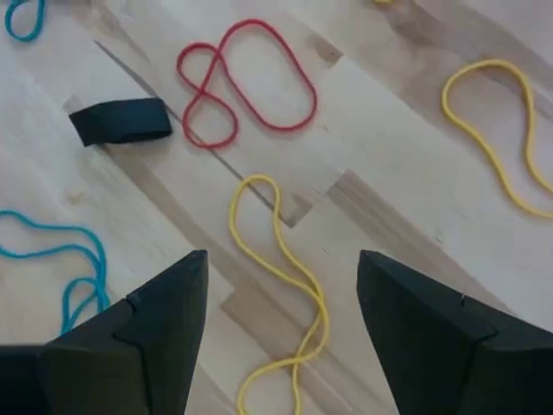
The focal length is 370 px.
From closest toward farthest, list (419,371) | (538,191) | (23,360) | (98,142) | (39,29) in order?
(23,360) < (419,371) < (538,191) < (98,142) < (39,29)

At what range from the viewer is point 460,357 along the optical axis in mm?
66

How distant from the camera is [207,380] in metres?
0.198

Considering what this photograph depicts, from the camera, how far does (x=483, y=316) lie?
0.070 meters

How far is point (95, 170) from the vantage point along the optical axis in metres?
0.217

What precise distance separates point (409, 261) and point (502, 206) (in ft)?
0.167

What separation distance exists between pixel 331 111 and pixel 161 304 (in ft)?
0.513

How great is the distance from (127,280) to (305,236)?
10.4cm

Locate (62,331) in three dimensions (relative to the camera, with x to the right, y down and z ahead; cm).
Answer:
(-12.5, 7.3, 21.1)

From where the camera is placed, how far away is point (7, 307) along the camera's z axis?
0.217m

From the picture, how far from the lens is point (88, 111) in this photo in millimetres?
194

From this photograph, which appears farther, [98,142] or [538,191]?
[98,142]

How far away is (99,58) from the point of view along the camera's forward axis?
22.2 centimetres

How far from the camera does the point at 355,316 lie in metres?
0.191

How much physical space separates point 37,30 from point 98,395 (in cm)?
26.6

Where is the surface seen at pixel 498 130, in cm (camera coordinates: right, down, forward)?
(10.8, -3.8, 18.9)

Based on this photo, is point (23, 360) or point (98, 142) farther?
point (98, 142)
